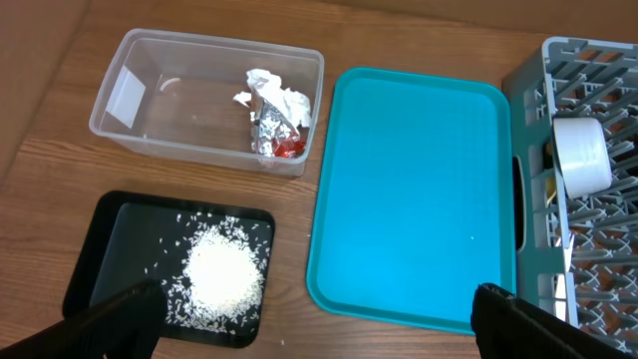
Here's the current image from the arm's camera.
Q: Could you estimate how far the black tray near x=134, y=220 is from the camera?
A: Around 507 mm.
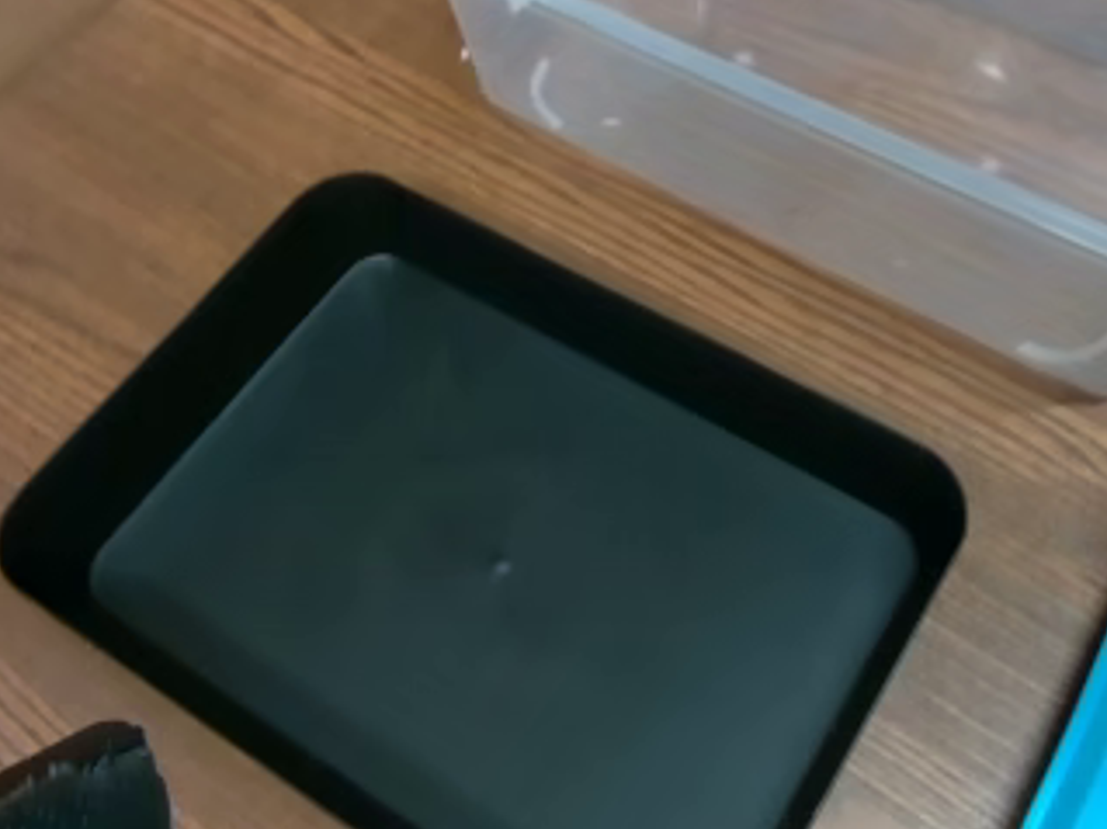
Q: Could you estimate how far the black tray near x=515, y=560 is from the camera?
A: Around 390 mm.
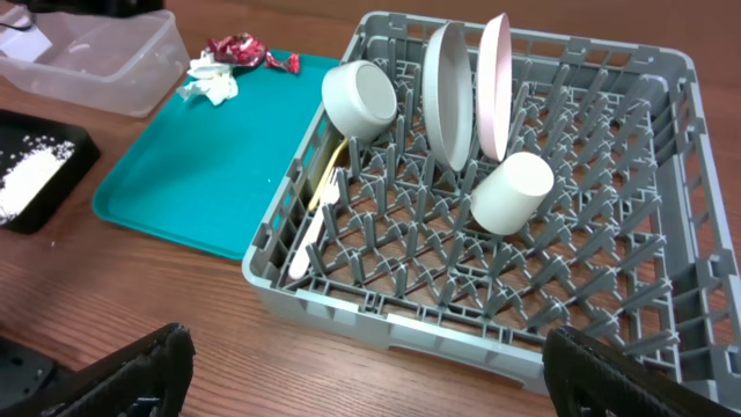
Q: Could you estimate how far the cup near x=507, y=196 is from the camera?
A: Around 412 mm.
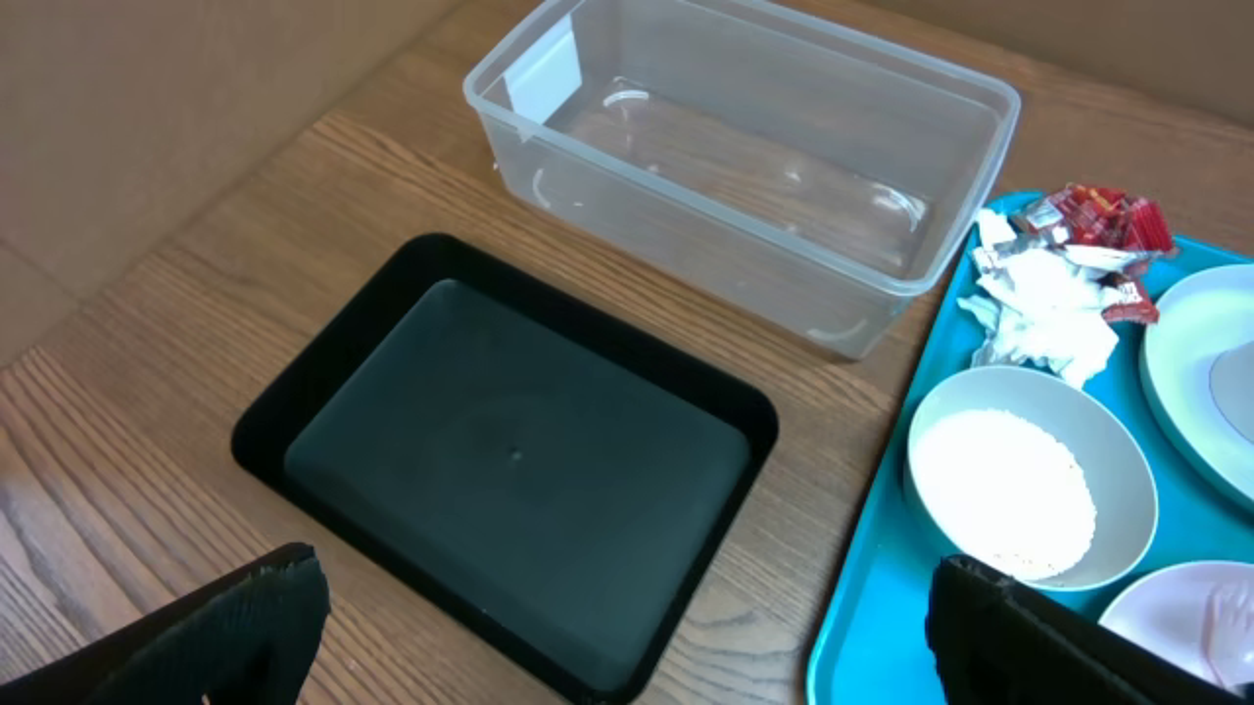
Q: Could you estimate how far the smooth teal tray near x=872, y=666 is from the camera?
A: Around 325 mm.
